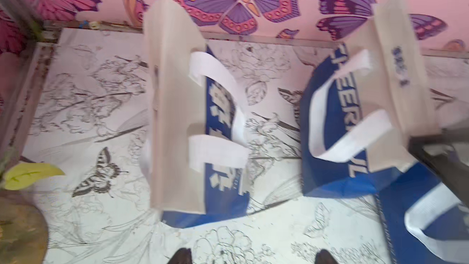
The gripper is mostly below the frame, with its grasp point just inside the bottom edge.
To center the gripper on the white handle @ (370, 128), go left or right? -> To center on the white handle @ (370, 128), the arm must translate right.
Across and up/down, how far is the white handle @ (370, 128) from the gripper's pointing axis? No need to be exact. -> Aligning the claw with the white handle @ (370, 128) in gripper coordinates takes 14cm to the right and 5cm down.
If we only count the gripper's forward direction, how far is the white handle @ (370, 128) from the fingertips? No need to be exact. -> To be level with the white handle @ (370, 128), the gripper must still advance 20cm.
